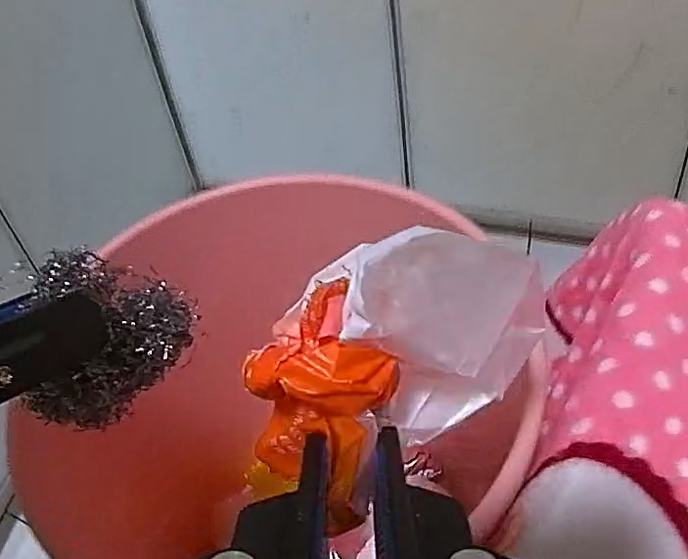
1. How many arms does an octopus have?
Eight arms
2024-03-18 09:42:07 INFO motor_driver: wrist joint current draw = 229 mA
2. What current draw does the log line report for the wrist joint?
229 mA
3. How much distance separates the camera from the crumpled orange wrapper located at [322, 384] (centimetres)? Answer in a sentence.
The crumpled orange wrapper located at [322, 384] has a depth from the camera of 11.4cm.
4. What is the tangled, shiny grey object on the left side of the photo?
It looks like a metal scouring pad made of steel wool.
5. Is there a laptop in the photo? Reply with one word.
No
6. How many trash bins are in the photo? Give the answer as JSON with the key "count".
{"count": 1}
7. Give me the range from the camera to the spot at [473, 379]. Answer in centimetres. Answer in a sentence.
Looking through the camera, the spot at [473, 379] is about 12.2cm away.
